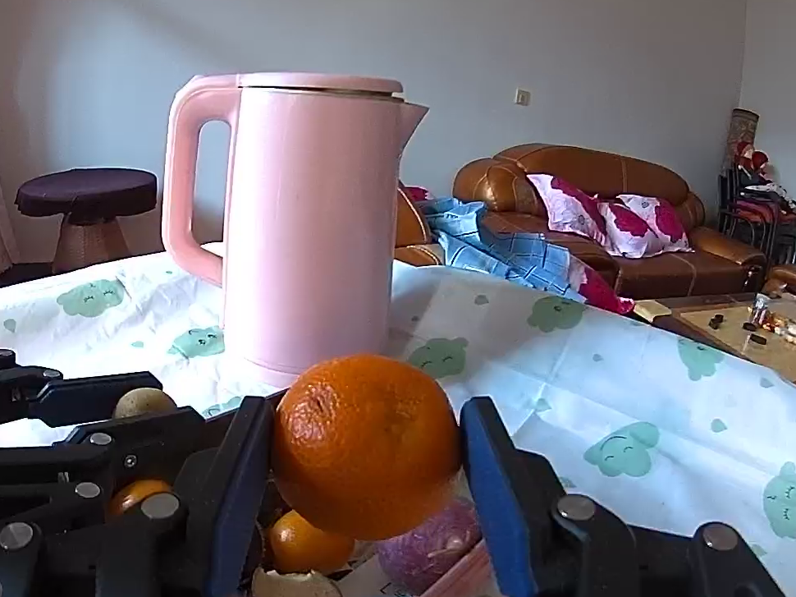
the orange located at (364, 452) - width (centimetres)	4.3
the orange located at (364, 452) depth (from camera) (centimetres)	10.5
